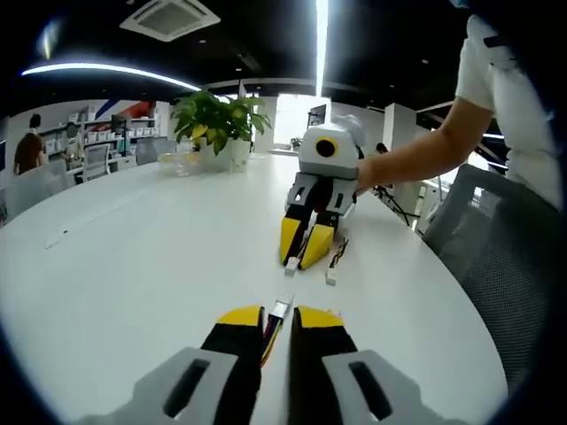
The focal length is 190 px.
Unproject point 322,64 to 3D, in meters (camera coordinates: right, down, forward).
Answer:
(0.768, -2.860, 2.466)

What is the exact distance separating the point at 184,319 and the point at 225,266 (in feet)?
0.226

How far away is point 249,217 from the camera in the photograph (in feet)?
0.921

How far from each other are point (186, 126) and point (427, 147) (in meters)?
0.724

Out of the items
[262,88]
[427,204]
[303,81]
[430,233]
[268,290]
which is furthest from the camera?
[262,88]

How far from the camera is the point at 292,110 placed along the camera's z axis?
489.8 centimetres

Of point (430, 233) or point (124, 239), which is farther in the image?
point (430, 233)

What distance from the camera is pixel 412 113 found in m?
3.495

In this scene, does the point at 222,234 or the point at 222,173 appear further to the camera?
the point at 222,173

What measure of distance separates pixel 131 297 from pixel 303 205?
0.196 metres

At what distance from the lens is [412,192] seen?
3.186m

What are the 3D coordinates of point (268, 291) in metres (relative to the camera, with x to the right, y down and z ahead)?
(-0.010, 0.058, 0.144)

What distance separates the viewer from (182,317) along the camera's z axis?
106mm

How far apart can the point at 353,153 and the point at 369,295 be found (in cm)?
15.8

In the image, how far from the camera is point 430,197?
2.321 meters

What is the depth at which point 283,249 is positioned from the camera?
183mm

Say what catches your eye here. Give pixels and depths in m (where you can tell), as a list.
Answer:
- mesh chair (505,266)
- potted plant (217,125): 0.535 m
- broad white table (133,266): 0.141 m

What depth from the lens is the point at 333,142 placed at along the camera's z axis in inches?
7.81
